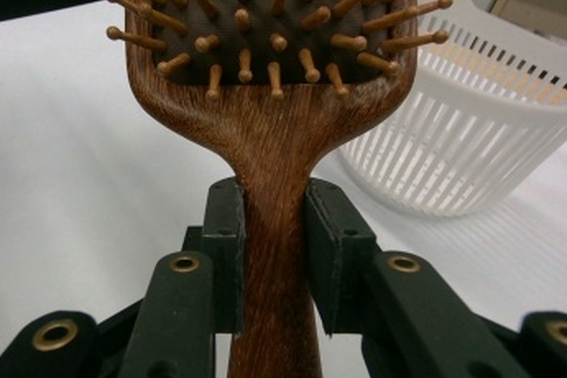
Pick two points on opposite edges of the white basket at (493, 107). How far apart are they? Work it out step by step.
Physical size ≈ 13.0 cm
Edges: (417, 211), (527, 32)
Size in the image = √((527 - 417)² + (211 - 32)²) = 210 px
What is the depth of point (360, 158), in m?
0.243
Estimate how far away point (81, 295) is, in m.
0.194
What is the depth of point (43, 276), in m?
0.200
